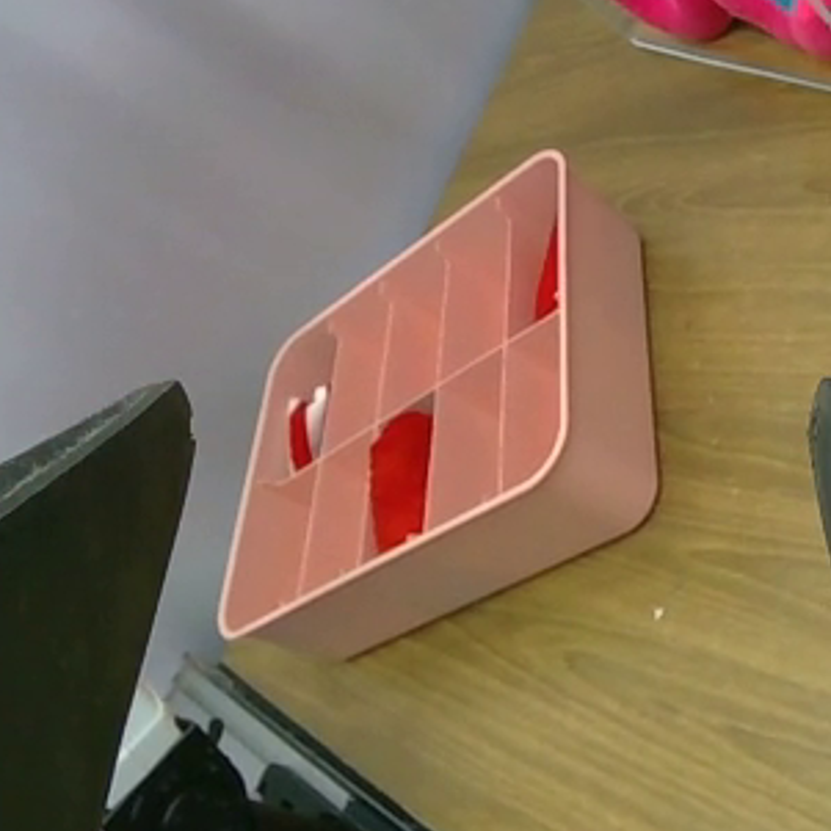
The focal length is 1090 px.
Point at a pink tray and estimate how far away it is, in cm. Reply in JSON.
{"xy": [517, 445], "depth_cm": 58.6}
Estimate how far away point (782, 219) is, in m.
0.61
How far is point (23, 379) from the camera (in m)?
0.79
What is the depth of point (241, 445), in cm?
88.9
